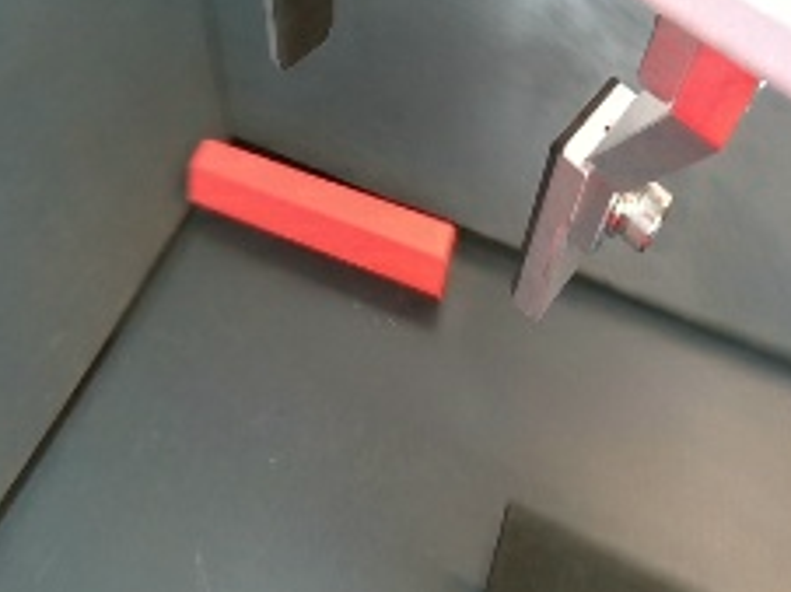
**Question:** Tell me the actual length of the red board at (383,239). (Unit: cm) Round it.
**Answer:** Around 15 cm, longest side.

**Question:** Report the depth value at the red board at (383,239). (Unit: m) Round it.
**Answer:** 0.29 m or so.

